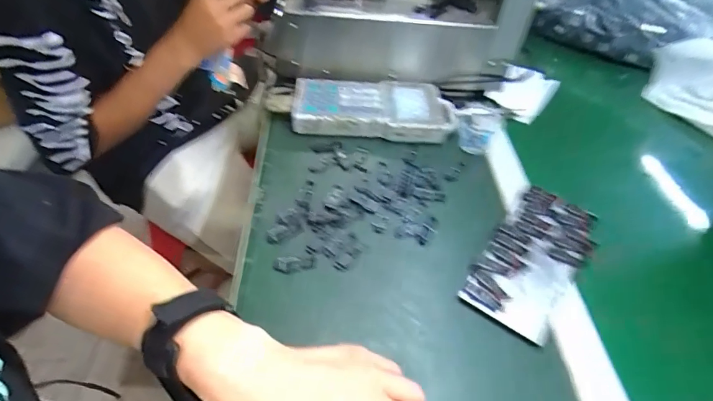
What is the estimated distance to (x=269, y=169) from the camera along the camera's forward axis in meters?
0.499

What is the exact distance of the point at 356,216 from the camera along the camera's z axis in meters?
0.456

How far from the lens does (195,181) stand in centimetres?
68.1

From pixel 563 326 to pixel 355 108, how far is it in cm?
35.2

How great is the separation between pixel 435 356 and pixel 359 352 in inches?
4.39

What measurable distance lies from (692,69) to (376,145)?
53.6cm

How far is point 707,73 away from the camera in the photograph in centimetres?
63.4

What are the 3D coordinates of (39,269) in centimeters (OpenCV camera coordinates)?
(-19.4, 4.2, 25.0)

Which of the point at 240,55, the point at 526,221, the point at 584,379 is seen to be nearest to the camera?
the point at 584,379

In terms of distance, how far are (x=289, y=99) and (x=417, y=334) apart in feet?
1.175

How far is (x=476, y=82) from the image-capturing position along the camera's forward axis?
610mm

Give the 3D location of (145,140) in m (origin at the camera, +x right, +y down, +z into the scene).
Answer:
(-0.358, -0.102, 0.692)

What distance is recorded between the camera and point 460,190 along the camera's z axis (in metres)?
0.493

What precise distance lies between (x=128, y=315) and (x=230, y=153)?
503 mm

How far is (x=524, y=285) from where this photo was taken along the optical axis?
0.405 m

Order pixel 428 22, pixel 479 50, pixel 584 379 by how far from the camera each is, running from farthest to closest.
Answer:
pixel 479 50
pixel 428 22
pixel 584 379

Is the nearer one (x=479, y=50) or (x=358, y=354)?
(x=358, y=354)

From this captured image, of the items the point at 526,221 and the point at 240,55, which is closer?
the point at 526,221

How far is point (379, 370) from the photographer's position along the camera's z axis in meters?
0.274

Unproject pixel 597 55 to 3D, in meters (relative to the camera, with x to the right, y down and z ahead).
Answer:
(0.457, -0.275, 0.775)

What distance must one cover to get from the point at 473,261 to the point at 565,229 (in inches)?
4.94

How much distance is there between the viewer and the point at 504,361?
0.357 meters
